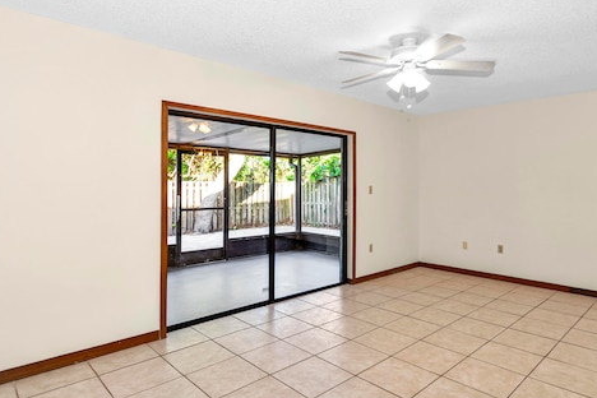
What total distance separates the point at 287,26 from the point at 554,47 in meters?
2.24

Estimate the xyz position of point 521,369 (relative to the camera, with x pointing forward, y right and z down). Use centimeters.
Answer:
(252, 163, 124)

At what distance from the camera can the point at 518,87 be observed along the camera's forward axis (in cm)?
402

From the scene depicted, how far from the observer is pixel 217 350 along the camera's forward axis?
10.1 ft

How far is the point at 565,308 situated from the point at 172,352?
3997 millimetres

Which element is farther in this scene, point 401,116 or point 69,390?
point 401,116

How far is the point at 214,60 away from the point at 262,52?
21.1 inches

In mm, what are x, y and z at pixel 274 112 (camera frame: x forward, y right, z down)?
(4017, -238, -943)

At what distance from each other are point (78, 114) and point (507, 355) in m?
3.79

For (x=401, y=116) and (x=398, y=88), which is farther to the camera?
(x=401, y=116)

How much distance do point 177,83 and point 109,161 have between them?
0.90 m

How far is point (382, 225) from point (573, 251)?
2.44 m

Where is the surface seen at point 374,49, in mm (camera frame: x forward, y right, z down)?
(3019, 653, -1272)

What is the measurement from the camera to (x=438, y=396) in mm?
2265

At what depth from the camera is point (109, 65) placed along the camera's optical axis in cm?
304

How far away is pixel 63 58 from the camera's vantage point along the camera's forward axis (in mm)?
2855

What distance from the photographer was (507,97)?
14.7 ft

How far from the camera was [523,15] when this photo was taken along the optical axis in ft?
7.72

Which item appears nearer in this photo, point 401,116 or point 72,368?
point 72,368

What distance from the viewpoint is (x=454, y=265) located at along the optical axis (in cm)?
544

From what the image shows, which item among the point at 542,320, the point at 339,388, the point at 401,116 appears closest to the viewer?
the point at 339,388

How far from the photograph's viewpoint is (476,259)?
5.18 m

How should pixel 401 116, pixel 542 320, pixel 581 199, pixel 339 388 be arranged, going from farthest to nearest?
1. pixel 401 116
2. pixel 581 199
3. pixel 542 320
4. pixel 339 388
